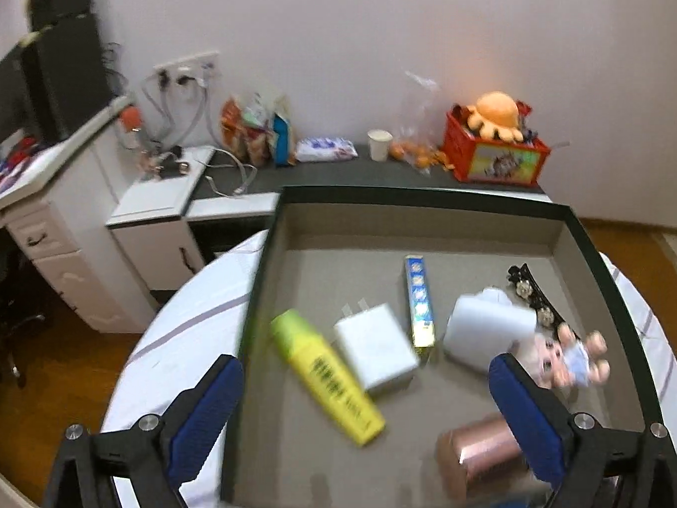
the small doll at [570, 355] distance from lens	17 cm
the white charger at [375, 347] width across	4 cm
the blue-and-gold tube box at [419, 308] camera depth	22 cm
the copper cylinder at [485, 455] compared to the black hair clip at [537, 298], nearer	The copper cylinder
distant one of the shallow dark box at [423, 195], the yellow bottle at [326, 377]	The shallow dark box
